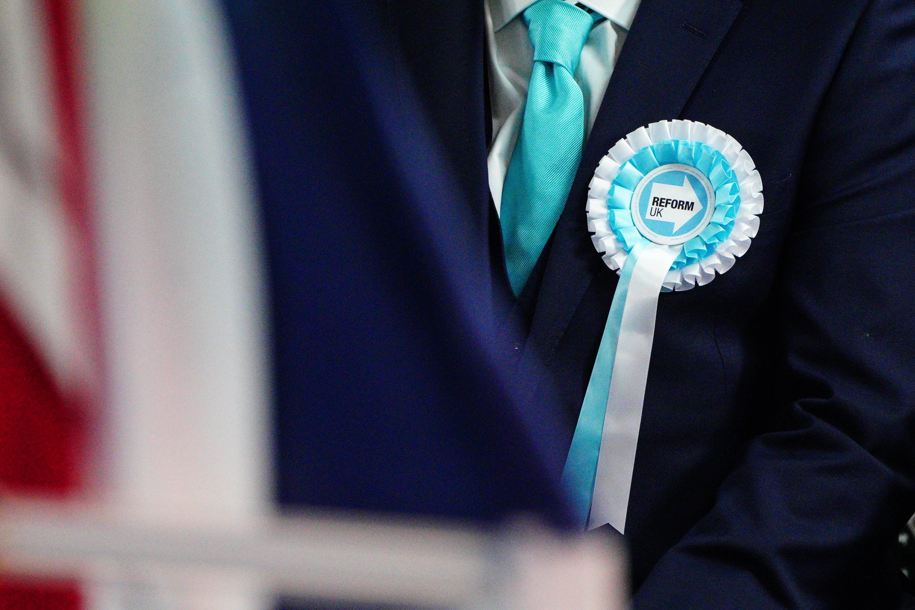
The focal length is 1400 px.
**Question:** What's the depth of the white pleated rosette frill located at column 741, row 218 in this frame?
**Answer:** 89.7 cm

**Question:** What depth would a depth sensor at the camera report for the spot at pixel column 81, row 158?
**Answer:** 49.0 cm

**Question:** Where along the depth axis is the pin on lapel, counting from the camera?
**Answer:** 90.9 cm

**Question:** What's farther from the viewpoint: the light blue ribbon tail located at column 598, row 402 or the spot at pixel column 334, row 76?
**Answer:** the light blue ribbon tail located at column 598, row 402

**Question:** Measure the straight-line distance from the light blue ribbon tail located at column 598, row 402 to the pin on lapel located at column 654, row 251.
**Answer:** 10.4 cm

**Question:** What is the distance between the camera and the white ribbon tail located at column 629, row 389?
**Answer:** 91.1 cm

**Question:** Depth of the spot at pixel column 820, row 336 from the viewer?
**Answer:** 88.1 cm

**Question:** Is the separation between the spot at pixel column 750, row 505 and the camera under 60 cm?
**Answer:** no

